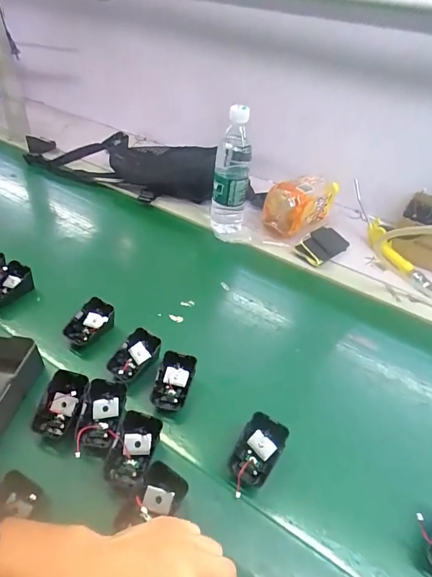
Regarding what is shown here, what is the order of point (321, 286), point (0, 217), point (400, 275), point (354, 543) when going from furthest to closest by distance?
point (0, 217)
point (400, 275)
point (321, 286)
point (354, 543)

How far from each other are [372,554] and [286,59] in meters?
0.968

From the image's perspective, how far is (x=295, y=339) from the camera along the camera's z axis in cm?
56.6

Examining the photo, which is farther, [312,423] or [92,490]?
[312,423]

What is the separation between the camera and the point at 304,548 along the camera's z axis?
0.350 metres

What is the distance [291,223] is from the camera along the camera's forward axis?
2.334ft

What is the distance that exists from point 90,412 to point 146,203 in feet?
1.661

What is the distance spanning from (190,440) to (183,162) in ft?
1.980

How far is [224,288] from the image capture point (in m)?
0.625

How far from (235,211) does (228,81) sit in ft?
1.391

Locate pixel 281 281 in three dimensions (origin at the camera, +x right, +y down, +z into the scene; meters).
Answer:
(0.111, -0.012, 0.628)

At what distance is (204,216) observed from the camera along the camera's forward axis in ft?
2.602

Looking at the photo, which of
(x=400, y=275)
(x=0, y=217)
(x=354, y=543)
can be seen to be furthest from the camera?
(x=0, y=217)

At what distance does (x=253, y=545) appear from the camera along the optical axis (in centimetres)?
35.2

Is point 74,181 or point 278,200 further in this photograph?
point 74,181

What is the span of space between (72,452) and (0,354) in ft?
0.517

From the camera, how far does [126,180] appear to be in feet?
2.689

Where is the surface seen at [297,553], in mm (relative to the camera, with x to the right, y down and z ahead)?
(76, 247, 348)

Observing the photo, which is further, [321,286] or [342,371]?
[321,286]

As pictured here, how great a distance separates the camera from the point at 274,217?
28.96 inches

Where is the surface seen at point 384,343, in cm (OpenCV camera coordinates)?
(26.5, 8.6, 58.8)

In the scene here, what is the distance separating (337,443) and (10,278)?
53.0cm

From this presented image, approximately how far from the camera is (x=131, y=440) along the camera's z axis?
394 millimetres
